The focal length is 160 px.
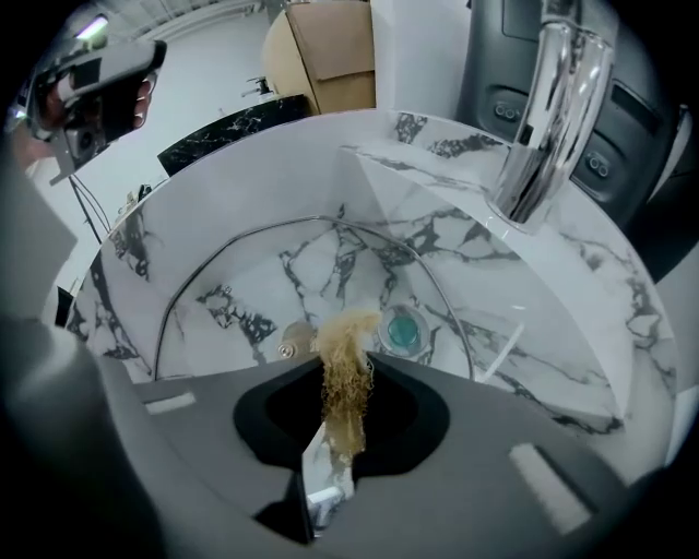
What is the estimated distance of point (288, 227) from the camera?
0.767 feet

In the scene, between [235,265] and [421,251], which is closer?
[421,251]

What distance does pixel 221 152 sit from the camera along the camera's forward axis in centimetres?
11.7

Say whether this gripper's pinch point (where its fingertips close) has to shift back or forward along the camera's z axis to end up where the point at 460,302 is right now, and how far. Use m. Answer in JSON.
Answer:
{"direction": "forward", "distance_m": 0.028}

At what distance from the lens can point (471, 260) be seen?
106 millimetres

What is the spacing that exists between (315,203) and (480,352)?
274mm

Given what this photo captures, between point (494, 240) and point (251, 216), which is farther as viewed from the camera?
point (251, 216)

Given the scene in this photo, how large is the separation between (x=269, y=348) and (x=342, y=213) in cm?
22.9

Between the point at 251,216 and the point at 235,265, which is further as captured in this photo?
the point at 235,265

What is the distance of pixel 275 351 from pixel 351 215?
21.9cm

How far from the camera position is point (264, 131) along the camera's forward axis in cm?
12.9

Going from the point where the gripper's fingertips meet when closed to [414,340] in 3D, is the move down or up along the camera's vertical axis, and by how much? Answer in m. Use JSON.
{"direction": "down", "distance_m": 0.022}

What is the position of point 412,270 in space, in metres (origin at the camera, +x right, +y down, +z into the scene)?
(0.073, -0.004, 0.182)

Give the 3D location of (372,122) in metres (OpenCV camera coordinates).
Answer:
(0.033, -0.201, 0.173)

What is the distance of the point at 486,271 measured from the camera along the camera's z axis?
98 mm

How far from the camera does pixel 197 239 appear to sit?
160 millimetres

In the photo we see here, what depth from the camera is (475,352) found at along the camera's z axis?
137 millimetres

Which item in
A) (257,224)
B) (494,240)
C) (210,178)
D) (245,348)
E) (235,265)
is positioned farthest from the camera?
(235,265)

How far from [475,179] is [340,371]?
193 millimetres

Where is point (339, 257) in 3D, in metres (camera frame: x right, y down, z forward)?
(-0.014, -0.025, 0.247)

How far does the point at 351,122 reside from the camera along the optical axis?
0.162 m

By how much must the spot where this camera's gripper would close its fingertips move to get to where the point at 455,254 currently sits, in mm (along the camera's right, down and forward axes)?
(93, -68, 11)

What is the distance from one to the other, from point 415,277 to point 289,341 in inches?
5.98

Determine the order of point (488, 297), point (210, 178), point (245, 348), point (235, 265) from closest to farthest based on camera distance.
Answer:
1. point (488, 297)
2. point (210, 178)
3. point (245, 348)
4. point (235, 265)

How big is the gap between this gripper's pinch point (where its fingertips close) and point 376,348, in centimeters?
7.9

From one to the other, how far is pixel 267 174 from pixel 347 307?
18.6cm

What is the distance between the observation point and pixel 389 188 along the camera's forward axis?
148mm
